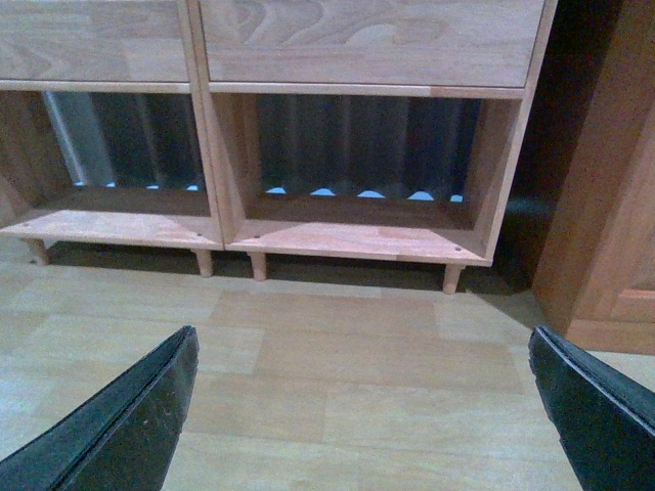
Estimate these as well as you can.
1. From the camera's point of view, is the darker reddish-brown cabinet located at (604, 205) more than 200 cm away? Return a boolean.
false
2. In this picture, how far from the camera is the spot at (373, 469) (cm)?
60.8 cm
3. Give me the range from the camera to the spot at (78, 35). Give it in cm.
71.8 cm
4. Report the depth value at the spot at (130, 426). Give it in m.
0.072 m
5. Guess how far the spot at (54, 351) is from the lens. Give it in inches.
31.2 in
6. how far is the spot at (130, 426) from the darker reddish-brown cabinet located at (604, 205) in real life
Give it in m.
0.806 m
